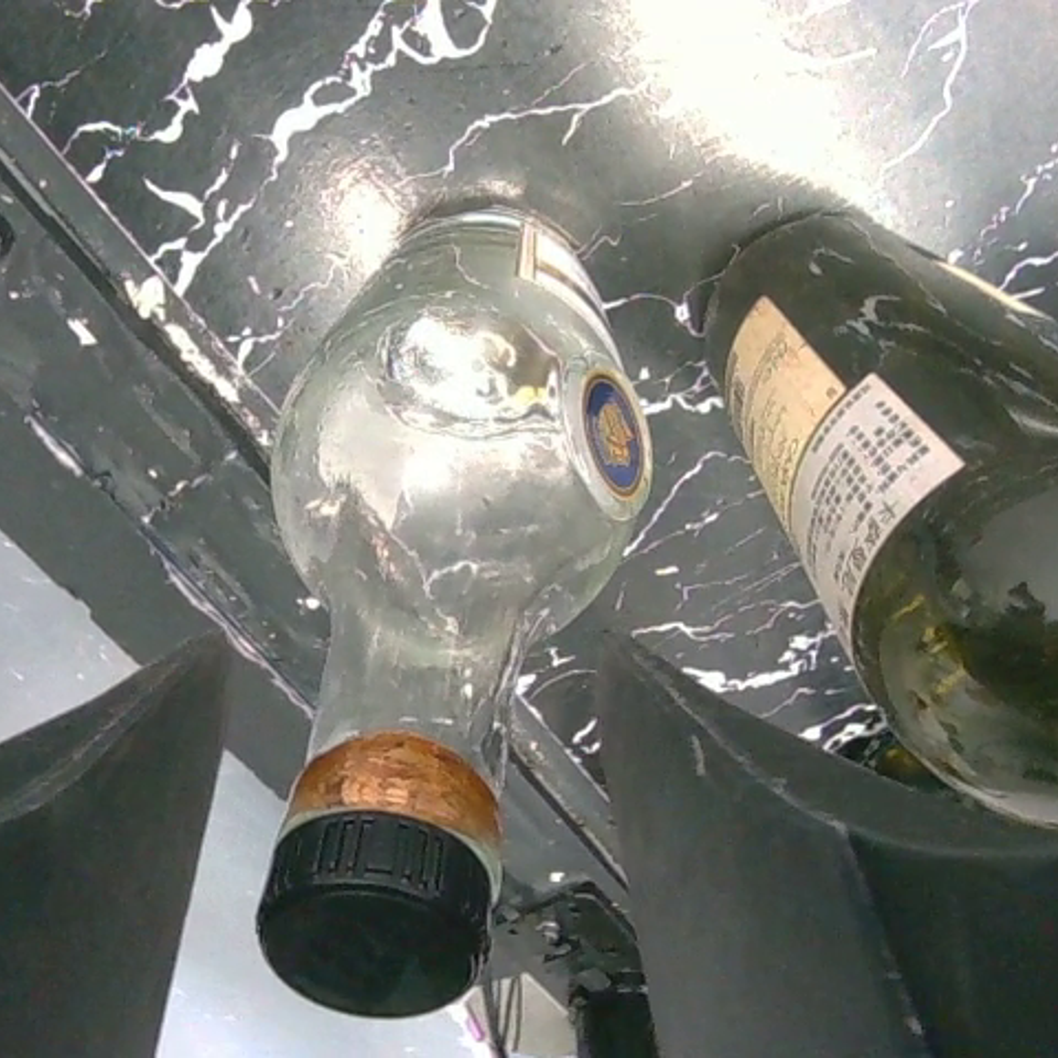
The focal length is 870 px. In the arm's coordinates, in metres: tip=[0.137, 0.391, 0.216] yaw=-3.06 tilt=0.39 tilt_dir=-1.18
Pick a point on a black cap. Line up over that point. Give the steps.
Black cap: pixel (371, 915)
Spot straight below the gripper: (411, 652)
Offset right in the image: about 0.003 m
Offset up in the image: about 0.005 m, after correcting for the viewing angle (in raw pixels, the point is below the landing spot)
Image right, in the arm's axes = (cos(yaw), sin(yaw)) = (cos(-3.06), sin(-3.06)) = (-0.997, -0.082)
Image up, in the arm's axes = (-sin(yaw), cos(yaw)) = (0.082, -0.997)
Move = offset right * image right + offset up * image up = 0.003 * (-0.997, -0.082) + 0.005 * (0.082, -0.997) = (-0.003, -0.005) m
New position = tip + move = (0.137, 0.391) + (-0.003, -0.005) = (0.134, 0.386) m
Length of the move = sqrt((-0.003)^2 + (-0.005)^2) = 0.006 m
Lined up before the move (within 0.02 m)? 0.006 < 0.02, so yes
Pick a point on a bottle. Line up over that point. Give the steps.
Bottle: pixel (931, 430)
Spot straight below the gripper: (411, 652)
Offset right in the image: about 0.091 m
Offset up in the image: about 0.032 m
Image right, in the arm's axes = (cos(yaw), sin(yaw)) = (cos(-3.06), sin(-3.06)) = (-0.997, -0.082)
Image up, in the arm's axes = (-sin(yaw), cos(yaw)) = (0.082, -0.997)
Move = offset right * image right + offset up * image up = 0.091 * (-0.997, -0.082) + 0.032 * (0.082, -0.997) = (-0.088, -0.039) m
New position = tip + move = (0.137, 0.391) + (-0.088, -0.039) = (0.049, 0.352) m
Length of the move = sqrt((-0.088)^2 + (-0.039)^2) = 0.096 m
Lined up before the move (within 0.02 m)? 0.096 >= 0.02, so no
